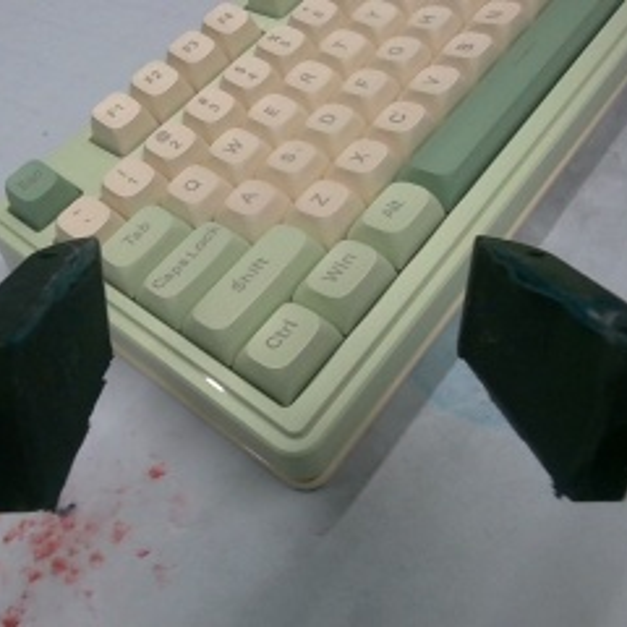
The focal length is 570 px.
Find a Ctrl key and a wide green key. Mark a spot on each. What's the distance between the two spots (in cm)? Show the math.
Ctrl key: at (291, 346), depth ≈ 13.4 cm
Wide green key: at (461, 147), depth ≈ 15.7 cm
Difference in the image plane ≈ 7.3 cm
Depth difference = 15.7 - 13.4 = 2.3 cm
Straight-line distance = √(difference in the image plane² + depth difference²) = √(7.3² + 2.3²) = 7.7 cm
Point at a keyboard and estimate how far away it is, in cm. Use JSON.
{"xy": [338, 137], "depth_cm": 17.0}
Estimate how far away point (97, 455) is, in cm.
16.3
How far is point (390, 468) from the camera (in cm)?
14.1
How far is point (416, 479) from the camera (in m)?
0.14
